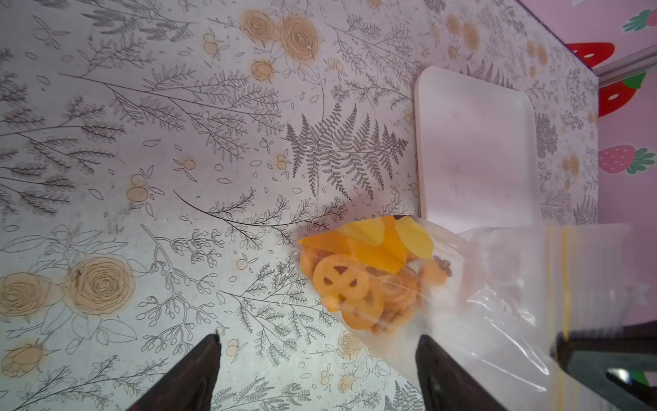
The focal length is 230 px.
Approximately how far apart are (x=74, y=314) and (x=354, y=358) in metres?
0.239

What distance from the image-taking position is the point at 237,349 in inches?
7.88

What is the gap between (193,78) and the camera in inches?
7.62

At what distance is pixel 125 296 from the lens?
0.170 metres

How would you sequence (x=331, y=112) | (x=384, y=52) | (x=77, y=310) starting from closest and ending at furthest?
(x=77, y=310)
(x=331, y=112)
(x=384, y=52)

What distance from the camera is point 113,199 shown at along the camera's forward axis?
17.0 cm

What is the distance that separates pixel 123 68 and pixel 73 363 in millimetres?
203

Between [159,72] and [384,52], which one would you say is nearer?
[159,72]

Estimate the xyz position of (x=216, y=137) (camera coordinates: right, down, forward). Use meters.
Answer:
(-0.090, -0.062, 0.199)

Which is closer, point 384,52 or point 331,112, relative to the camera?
point 331,112

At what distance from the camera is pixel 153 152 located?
181 millimetres

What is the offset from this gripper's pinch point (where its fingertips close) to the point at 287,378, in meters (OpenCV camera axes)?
(-0.031, 0.095, 0.122)

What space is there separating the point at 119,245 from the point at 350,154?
8.55 inches

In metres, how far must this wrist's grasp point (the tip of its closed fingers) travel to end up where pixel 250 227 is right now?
0.135

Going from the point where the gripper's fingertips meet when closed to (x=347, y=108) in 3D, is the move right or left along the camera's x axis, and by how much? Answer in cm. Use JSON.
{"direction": "right", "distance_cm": 3.0}

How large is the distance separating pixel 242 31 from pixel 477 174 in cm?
34.4

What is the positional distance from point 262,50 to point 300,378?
29.7cm

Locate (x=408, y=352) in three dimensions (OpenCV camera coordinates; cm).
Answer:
(8.1, 12.0, 21.2)

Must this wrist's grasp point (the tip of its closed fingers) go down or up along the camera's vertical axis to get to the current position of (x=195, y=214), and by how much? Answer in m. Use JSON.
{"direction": "up", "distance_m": 0.049}

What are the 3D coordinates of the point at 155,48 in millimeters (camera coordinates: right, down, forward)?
(-132, -124, 183)

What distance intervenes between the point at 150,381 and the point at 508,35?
63.9cm

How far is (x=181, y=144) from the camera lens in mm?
189

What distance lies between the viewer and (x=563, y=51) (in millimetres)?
467

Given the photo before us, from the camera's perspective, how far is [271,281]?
8.41 inches

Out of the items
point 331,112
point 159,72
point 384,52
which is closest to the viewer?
point 159,72

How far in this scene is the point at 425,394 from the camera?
0.280ft

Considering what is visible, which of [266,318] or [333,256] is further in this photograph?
[266,318]
